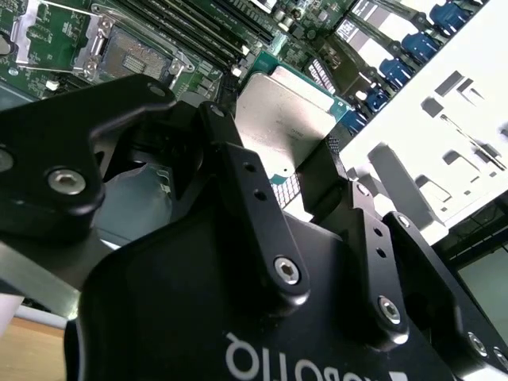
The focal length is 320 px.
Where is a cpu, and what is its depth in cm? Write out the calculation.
Position in the image: (289, 110)
Edge pixels: (243, 88), (313, 149)
Size in the image = sqrt((313 - 243)**2 + (149 - 88)**2) = 93 px
Physical size ~ 4.7 cm
Distance = focal length * physical size / size in the image = 320 * 4.7 / 93 = 16.2 cm
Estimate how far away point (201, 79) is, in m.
0.326
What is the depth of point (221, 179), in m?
0.089
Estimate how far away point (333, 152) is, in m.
0.152
